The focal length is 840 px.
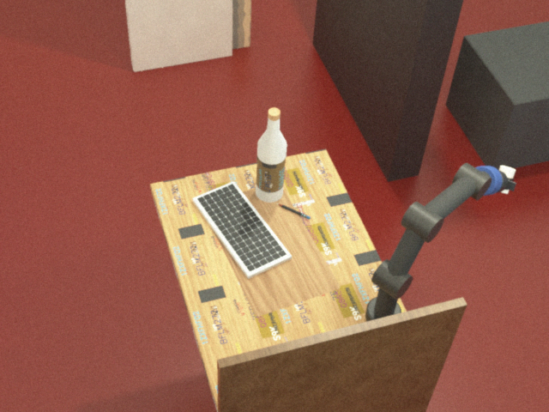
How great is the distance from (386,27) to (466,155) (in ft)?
2.358

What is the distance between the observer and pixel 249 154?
3402mm

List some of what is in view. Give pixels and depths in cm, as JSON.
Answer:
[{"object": "bottle", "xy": [271, 160], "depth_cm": 217.9}]

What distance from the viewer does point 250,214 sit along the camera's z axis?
225.0cm

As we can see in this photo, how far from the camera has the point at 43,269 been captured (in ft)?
9.792

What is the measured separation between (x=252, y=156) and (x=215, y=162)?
153 millimetres

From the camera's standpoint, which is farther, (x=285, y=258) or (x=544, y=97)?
(x=544, y=97)

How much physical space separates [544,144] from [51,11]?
2.317 metres

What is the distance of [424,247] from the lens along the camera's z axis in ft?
10.263

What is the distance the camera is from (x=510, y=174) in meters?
2.237

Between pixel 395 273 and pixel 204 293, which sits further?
pixel 204 293

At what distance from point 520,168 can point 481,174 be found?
1.483 meters

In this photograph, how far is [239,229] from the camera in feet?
7.273

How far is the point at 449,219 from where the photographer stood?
3.225 meters

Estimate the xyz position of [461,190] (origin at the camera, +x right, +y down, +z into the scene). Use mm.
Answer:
(439, -35, 1974)

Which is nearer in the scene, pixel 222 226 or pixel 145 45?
pixel 222 226

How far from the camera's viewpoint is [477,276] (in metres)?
3.050

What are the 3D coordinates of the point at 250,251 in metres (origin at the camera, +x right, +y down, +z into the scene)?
(-0.063, 0.118, 2.166)
